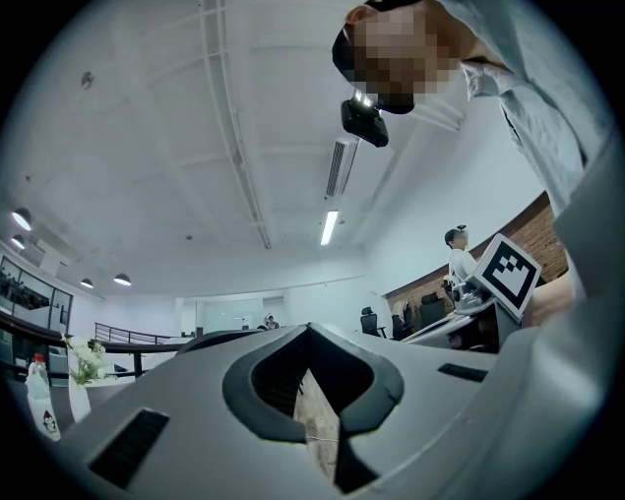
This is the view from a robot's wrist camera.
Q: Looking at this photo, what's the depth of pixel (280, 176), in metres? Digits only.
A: 2.338
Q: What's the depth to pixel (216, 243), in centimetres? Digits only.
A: 376.1
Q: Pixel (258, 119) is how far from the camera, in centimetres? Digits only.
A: 148.1
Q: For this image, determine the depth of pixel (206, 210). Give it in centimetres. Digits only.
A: 262.7
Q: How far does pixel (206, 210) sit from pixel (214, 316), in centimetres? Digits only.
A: 374.3
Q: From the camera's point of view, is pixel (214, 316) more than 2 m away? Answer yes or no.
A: yes
